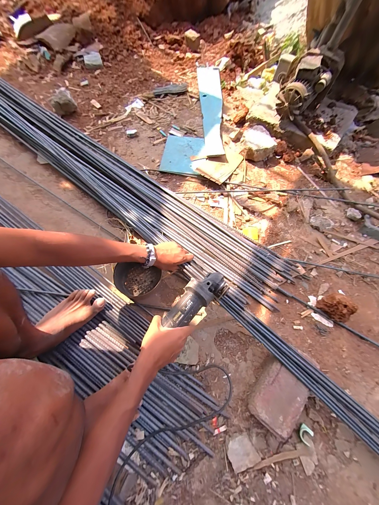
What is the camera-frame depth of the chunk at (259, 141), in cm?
79.9
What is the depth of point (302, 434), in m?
0.426
